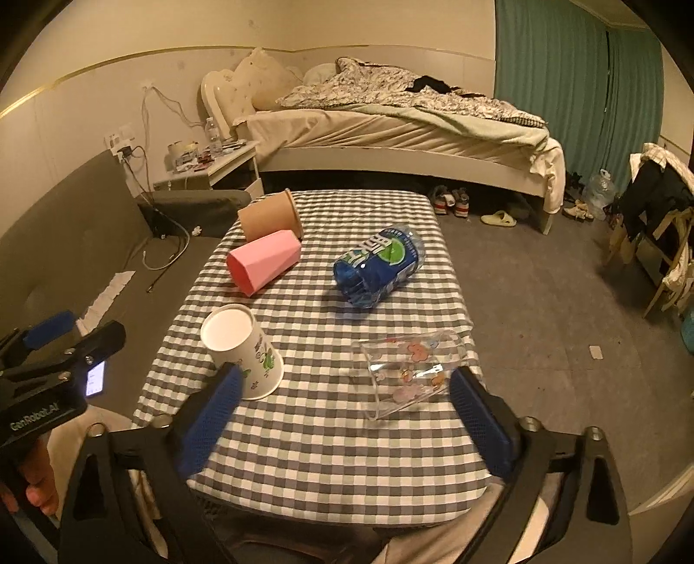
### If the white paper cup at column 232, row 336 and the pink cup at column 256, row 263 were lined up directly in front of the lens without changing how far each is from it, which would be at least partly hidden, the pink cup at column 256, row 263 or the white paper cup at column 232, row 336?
The pink cup

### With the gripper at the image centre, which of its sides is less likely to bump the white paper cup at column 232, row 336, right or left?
Right

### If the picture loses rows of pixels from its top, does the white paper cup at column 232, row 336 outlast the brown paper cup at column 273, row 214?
Yes

